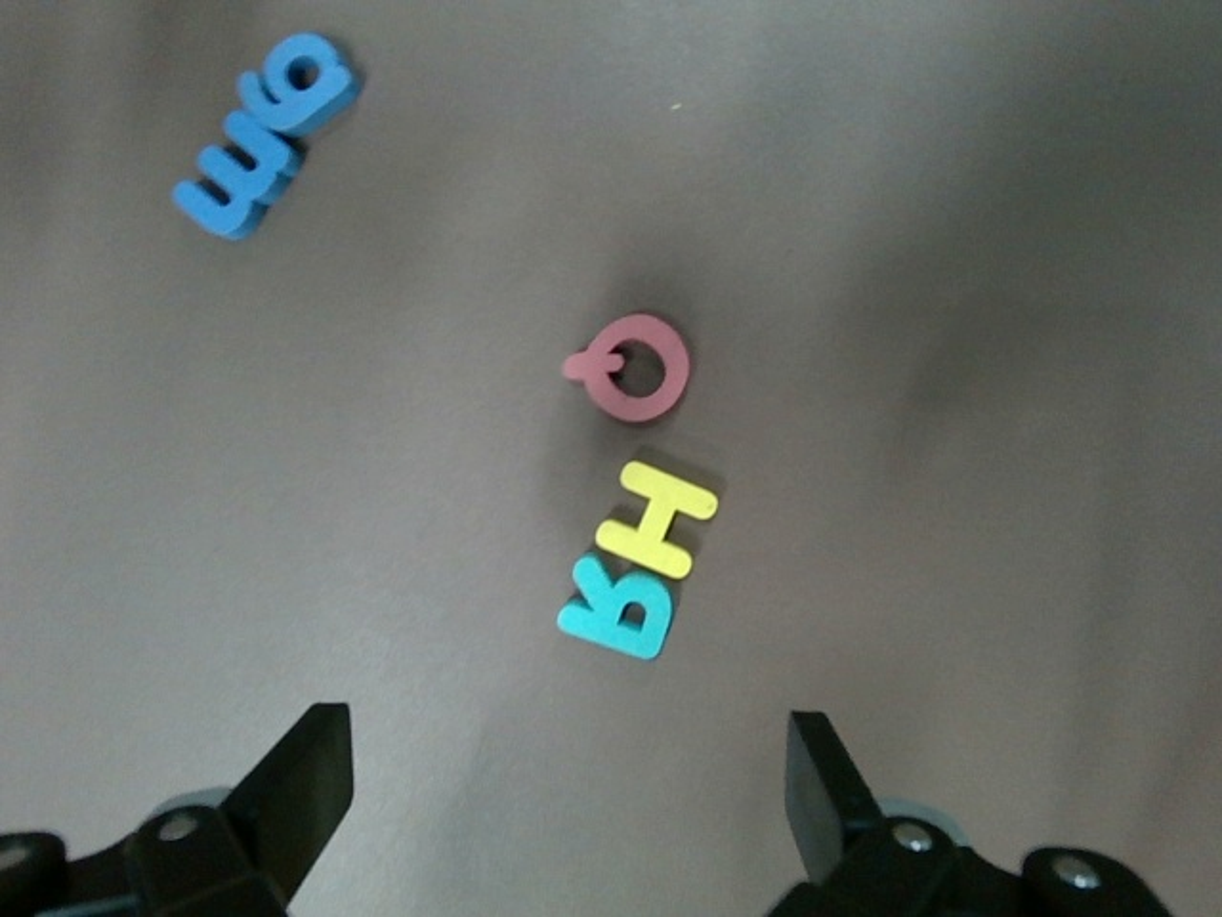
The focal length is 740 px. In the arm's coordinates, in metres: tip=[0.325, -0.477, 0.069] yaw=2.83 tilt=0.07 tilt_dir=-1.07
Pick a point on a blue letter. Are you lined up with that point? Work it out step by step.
Blue letter: pixel (596, 621)
Spot straight below the gripper: (597, 645)
Gap right in the image ≈ 0.000 m
Gap up in the image ≈ 0.010 m
Image right, in the arm's axes = (cos(yaw), sin(yaw)) = (cos(2.83), sin(2.83)) = (-0.952, 0.307)
Image up, in the arm's axes = (-sin(yaw), cos(yaw)) = (-0.307, -0.952)
Move = gap right * image right + gap up * image up = 0.000 * (-0.952, 0.307) + 0.010 * (-0.307, -0.952) = (-0.003, -0.010) m
New position = tip + move = (0.325, -0.477) + (-0.003, -0.010) = (0.322, -0.487) m
Distance to move = sqrt((-0.003)^2 + (-0.010)^2) = 0.010 m
Lined up (within 0.02 m)? 0.010 < 0.02, so yes
